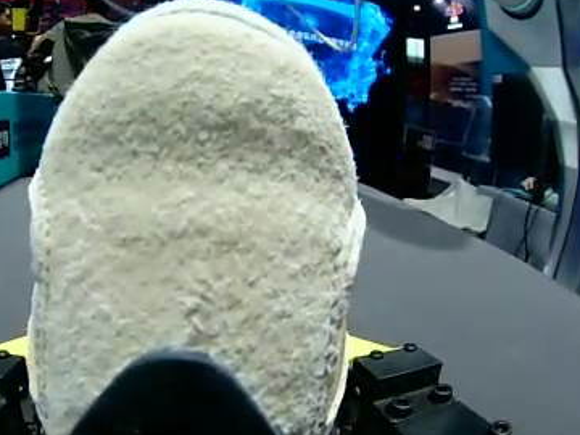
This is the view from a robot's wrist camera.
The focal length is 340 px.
When you look at this picture and think about how far things are from the camera, which would you say is nearer, the point at 459,21 or the point at 20,173?
point at 20,173
Distance between the point at 20,173 and the point at 463,39 please
Report lengths in centimetres. No need to be exact. Just the number.
546
Quick one: depth of the point at 345,181 (centimetres)? No need to be exact. Just the number.
7
Camera-to-point at 453,374 range (centimetres)? No need to be exact. Just the number.
15
